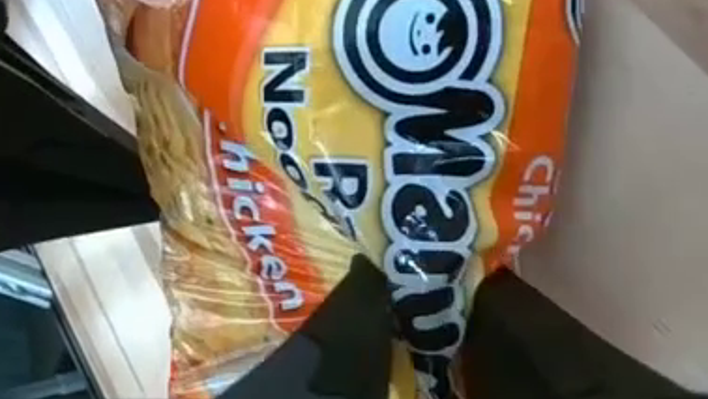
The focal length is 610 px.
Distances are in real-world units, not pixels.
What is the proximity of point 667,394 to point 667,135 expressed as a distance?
0.040 metres

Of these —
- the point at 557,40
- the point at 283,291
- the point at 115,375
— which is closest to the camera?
the point at 557,40

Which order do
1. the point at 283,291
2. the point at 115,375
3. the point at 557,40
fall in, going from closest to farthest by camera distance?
the point at 557,40
the point at 283,291
the point at 115,375

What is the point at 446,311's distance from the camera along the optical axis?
0.293ft

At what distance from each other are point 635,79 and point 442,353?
4.9 cm

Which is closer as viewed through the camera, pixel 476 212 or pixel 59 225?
pixel 476 212

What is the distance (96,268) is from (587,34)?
0.256 m

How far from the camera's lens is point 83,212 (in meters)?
0.133

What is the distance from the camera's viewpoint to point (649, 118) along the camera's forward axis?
0.086 m

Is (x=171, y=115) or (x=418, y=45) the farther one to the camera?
(x=171, y=115)

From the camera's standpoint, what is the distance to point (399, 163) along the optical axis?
0.085 m

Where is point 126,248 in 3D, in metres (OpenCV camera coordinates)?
(-0.094, 0.020, 0.251)

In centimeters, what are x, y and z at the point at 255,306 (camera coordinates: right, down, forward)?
(-1.9, 2.0, 11.8)

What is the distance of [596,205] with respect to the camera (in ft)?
0.314

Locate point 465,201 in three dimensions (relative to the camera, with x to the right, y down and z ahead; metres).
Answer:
(0.016, 0.000, 0.084)

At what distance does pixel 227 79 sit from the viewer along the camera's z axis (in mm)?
95

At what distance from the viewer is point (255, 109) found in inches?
3.65

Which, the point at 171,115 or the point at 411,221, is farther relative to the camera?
the point at 171,115

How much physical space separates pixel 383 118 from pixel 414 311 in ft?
0.095

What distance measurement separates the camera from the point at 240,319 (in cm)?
12.0

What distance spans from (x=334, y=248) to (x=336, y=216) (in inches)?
0.42

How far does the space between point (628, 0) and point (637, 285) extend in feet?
0.141

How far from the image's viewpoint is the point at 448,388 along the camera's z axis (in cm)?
9.2
